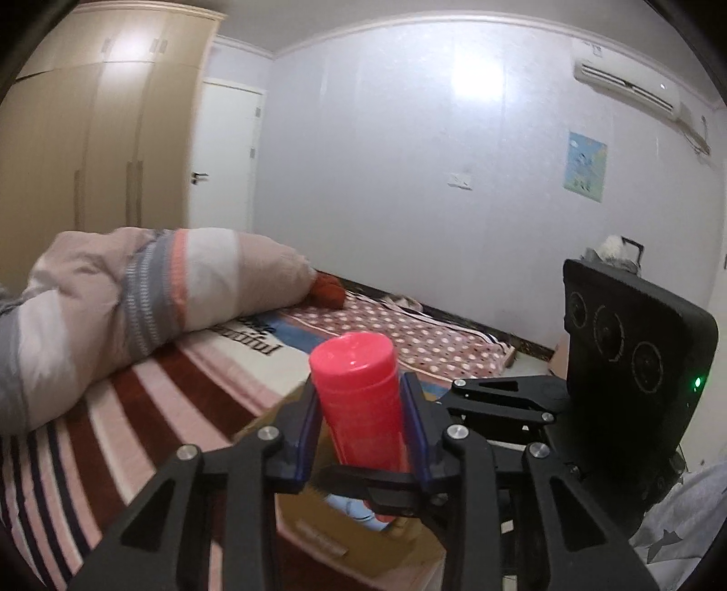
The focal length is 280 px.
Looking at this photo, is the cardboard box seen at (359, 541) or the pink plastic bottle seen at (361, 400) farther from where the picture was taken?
the cardboard box

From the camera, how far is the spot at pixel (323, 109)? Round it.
2.0 m

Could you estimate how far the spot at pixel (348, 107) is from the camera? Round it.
1.9 m

